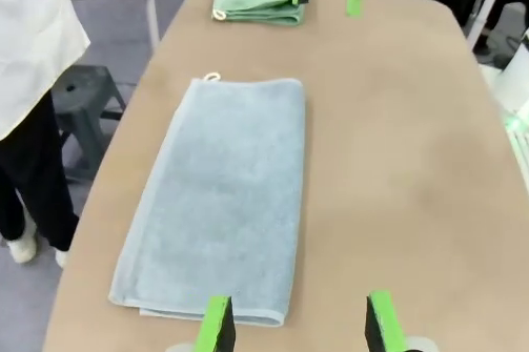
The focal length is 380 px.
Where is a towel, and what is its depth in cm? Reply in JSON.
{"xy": [212, 230], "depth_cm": 41.4}
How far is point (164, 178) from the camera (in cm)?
44.6
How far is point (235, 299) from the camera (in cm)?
37.3
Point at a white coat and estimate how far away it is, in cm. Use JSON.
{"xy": [23, 30], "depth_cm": 48.3}
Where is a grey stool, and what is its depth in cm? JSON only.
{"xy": [84, 88], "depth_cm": 116.1}
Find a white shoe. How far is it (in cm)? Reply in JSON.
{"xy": [21, 248], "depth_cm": 114.7}
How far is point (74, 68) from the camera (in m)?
1.221
